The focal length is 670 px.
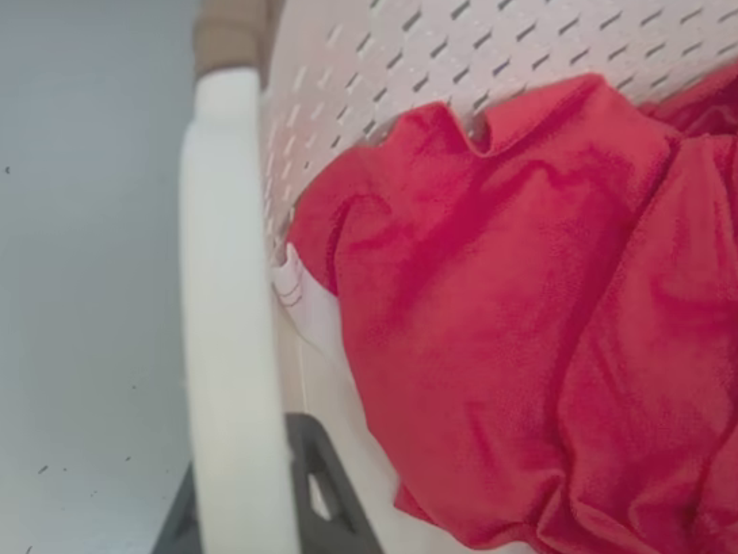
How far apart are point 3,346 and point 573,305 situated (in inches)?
7.53

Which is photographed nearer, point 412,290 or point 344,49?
point 344,49

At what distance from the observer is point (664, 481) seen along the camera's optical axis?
0.206m

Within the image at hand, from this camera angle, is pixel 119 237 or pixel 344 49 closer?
pixel 344 49

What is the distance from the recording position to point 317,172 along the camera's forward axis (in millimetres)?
217

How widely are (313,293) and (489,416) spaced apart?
0.071m

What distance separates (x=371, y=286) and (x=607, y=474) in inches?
3.69

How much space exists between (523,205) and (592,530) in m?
0.103

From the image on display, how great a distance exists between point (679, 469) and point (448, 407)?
0.068 m

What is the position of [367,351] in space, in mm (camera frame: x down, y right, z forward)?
(25, -1, 226)

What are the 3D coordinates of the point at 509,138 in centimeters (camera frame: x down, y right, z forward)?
(-4.3, 4.3, 22.4)

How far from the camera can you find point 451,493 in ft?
0.724

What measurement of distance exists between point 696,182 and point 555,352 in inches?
2.56

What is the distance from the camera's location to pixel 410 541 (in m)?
0.230

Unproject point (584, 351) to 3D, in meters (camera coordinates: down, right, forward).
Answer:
(0.024, 0.068, 0.224)

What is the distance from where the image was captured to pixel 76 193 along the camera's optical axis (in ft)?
0.737

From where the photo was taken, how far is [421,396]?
0.222 meters

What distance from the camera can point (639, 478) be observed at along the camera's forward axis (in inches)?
8.26

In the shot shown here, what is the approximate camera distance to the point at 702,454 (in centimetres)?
20.4

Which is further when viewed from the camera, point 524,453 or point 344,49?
point 524,453

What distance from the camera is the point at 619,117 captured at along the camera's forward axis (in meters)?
0.226
